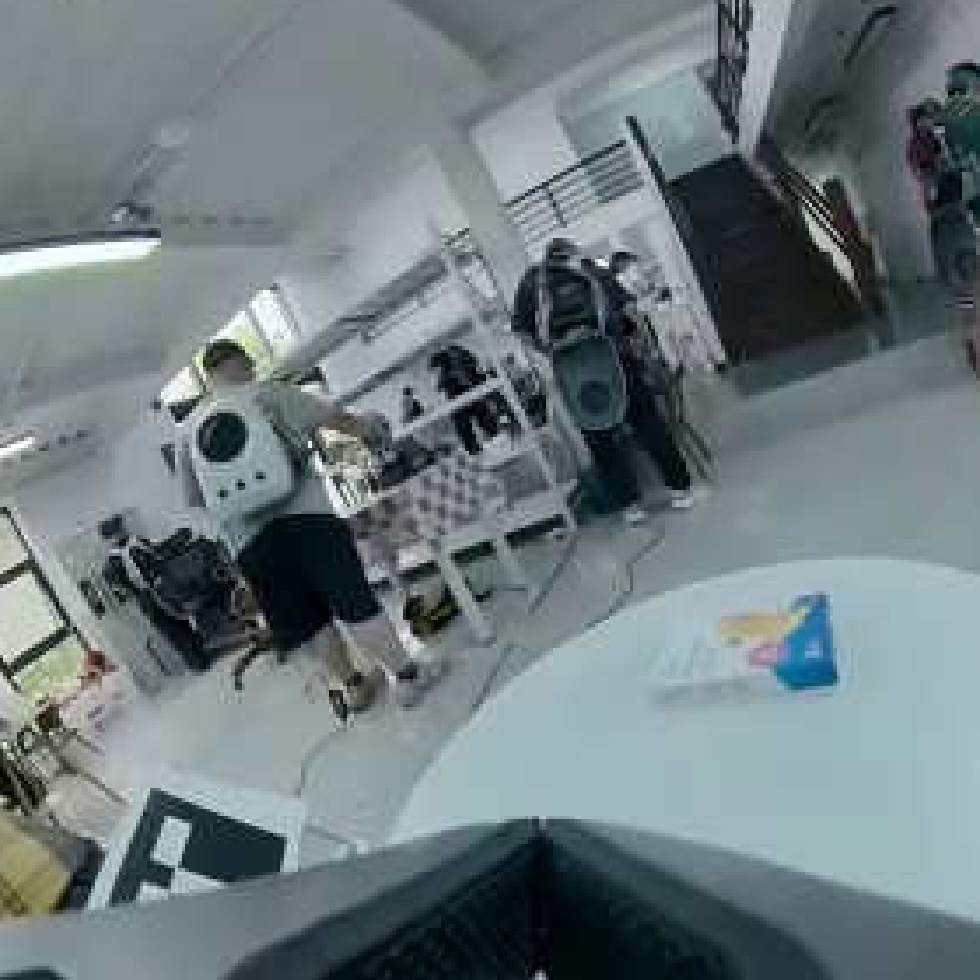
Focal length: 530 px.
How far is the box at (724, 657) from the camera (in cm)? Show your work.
Real size ≈ 13.0 cm
Edge pixels: (654, 670), (830, 638)
Size in the image = √((830 − 654)² + (670 − 638)²) = 179 px
Depth = focal length × real size / size in the image = 530 × 13.0 / 179 = 38.5 cm
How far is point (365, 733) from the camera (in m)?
2.029
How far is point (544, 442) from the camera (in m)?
3.325
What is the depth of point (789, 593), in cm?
43.4
